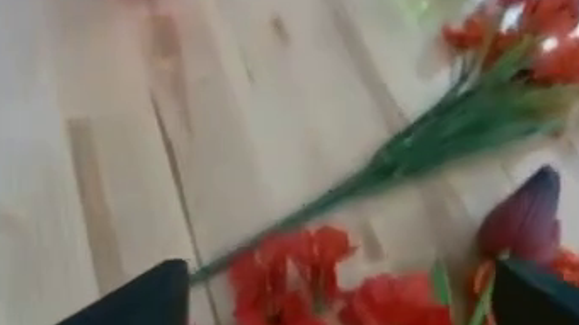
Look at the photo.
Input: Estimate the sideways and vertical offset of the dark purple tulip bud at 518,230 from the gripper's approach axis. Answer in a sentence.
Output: Shift 0.089 meters to the right and 0.049 meters down.
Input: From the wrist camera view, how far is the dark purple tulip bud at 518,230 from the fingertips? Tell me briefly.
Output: Close to 0.168 meters.
